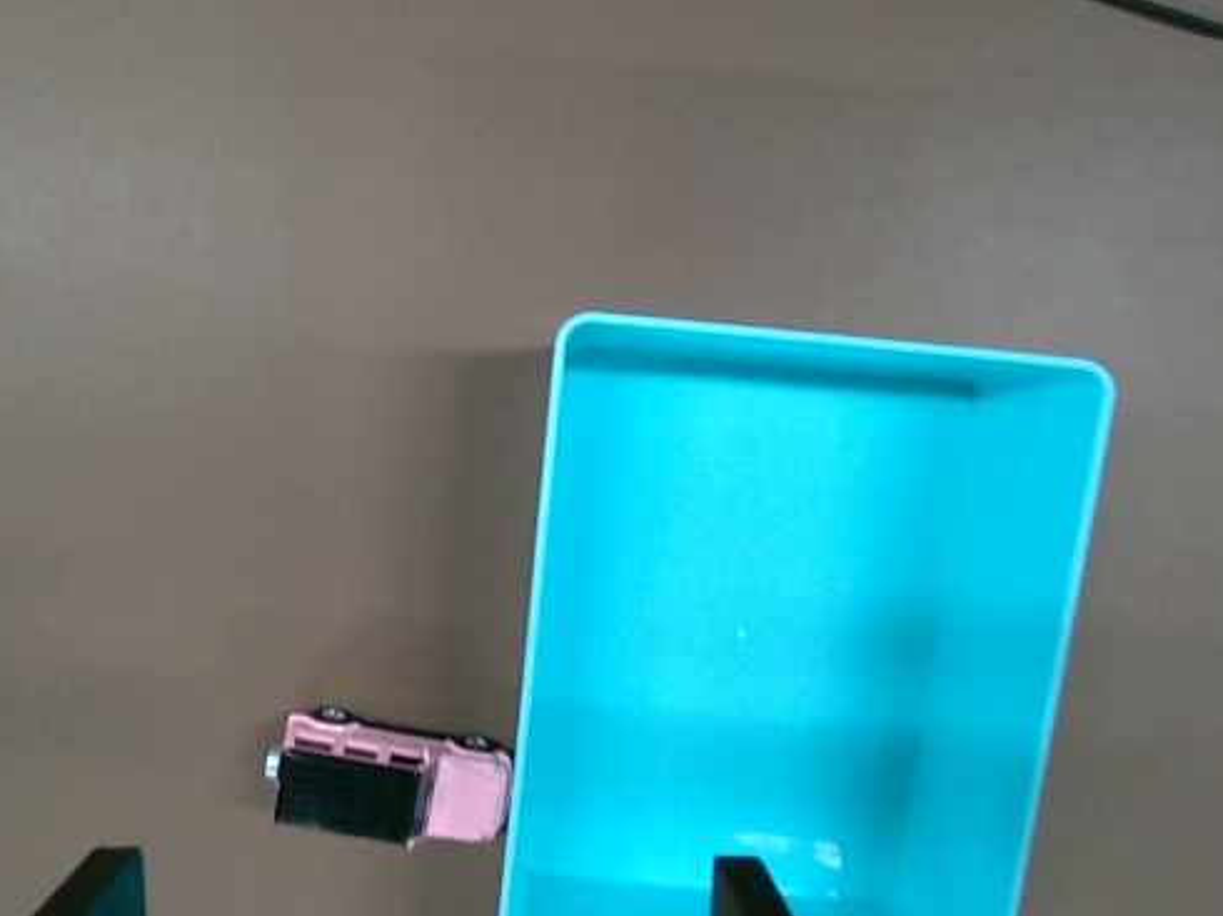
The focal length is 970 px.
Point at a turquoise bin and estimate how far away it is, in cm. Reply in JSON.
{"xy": [812, 540], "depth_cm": 48.7}
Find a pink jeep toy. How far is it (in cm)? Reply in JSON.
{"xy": [353, 777], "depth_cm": 45.4}
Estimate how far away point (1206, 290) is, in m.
0.475
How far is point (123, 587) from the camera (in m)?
0.497
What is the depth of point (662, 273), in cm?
47.7
